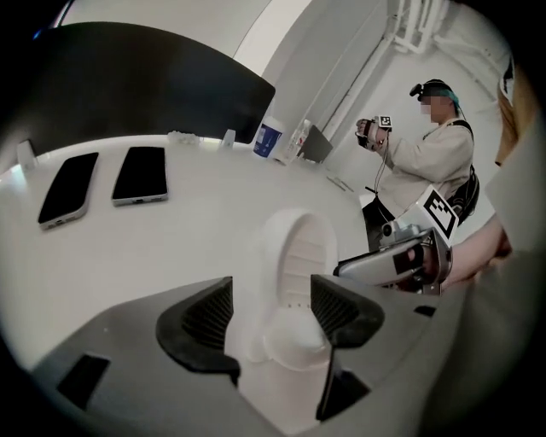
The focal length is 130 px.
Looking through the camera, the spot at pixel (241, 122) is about 37.2 cm away.
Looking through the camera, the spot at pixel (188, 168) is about 21.5 cm away.
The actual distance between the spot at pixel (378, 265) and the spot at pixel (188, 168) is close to 31.5 cm.
